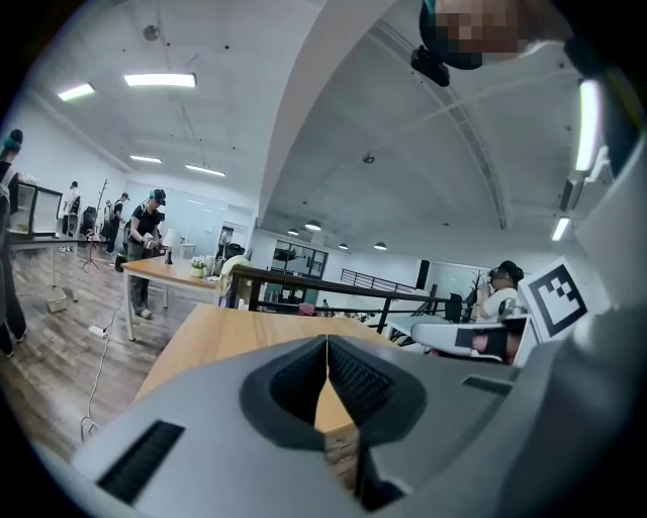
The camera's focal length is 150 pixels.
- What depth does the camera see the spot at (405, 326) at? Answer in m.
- Around 1.331 m.
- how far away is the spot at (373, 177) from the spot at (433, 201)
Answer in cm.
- About 185.0 cm.
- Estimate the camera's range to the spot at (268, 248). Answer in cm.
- It's 645.8 cm away.
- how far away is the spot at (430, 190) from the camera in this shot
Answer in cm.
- Estimated at 313.6 cm.
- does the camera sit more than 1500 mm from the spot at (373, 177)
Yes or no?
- yes
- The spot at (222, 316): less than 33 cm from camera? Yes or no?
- no
